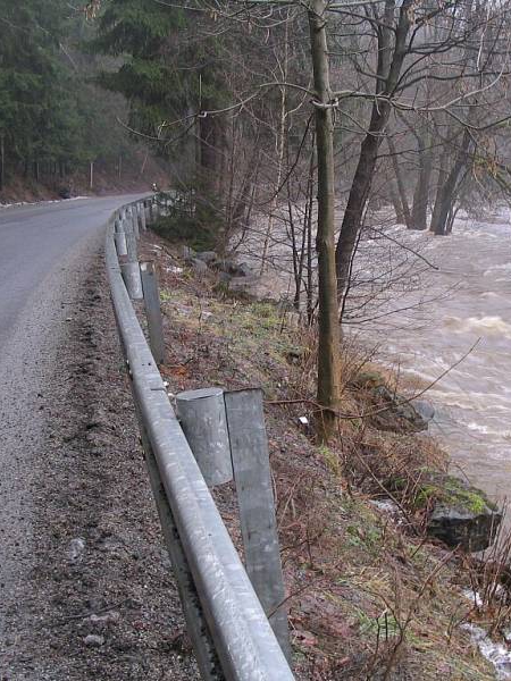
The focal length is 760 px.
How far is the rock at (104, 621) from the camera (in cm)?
274.8
